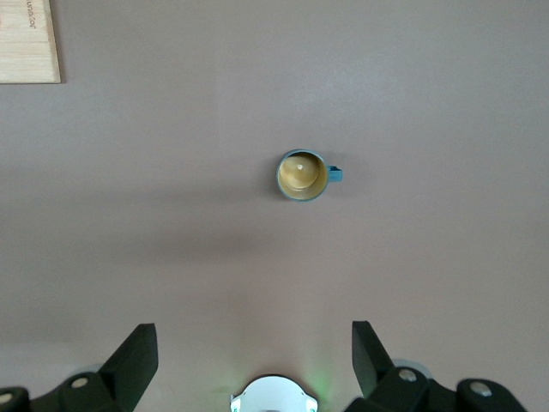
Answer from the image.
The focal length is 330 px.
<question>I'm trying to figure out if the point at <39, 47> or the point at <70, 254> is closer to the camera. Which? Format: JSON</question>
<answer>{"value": "point at <39, 47>"}</answer>
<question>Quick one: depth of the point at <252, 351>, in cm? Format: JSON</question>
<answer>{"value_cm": 70.5}</answer>
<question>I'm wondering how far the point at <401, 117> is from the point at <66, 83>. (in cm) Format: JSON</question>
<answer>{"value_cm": 60.3}</answer>
